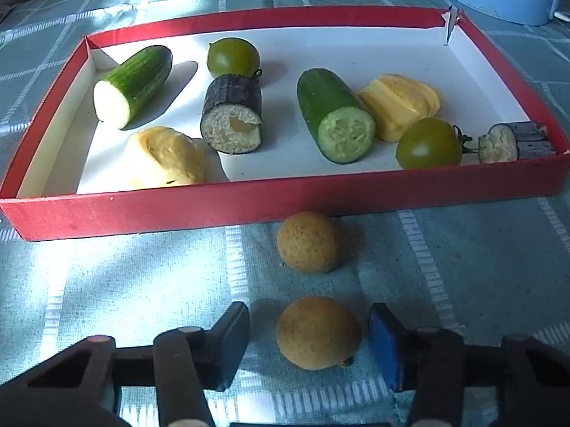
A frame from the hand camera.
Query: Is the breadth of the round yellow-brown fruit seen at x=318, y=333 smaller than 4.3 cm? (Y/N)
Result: Y.
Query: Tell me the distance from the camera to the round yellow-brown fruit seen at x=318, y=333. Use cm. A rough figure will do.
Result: 14
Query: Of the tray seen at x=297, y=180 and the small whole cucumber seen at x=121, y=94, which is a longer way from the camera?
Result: small whole cucumber
